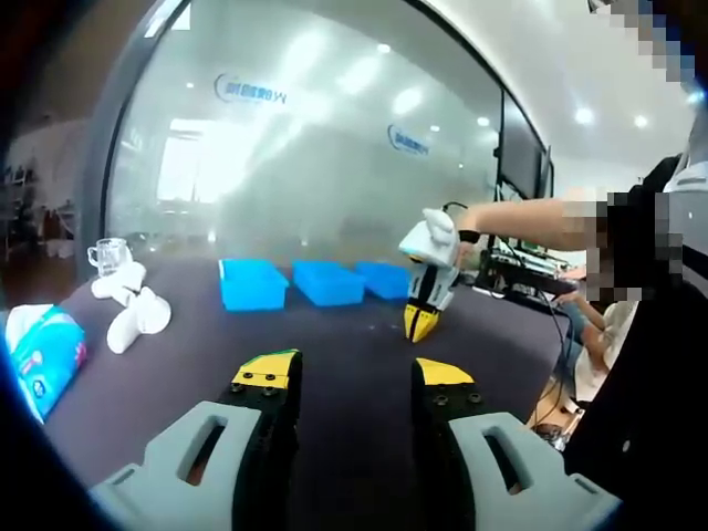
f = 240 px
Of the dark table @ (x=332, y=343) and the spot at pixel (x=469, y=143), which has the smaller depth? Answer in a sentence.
When the dark table @ (x=332, y=343) and the spot at pixel (x=469, y=143) are compared by distance to the camera, the closer is the dark table @ (x=332, y=343).
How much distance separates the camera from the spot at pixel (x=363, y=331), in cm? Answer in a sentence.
The spot at pixel (x=363, y=331) sits 38.2 centimeters from the camera.
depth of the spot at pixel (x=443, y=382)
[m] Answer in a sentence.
The depth of the spot at pixel (x=443, y=382) is 0.082 meters.
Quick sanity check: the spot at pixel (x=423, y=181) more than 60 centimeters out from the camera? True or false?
True.
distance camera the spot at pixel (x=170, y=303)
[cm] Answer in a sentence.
Looking through the camera, the spot at pixel (x=170, y=303) is about 31.0 centimeters away.
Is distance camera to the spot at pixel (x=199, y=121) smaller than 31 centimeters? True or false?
False.
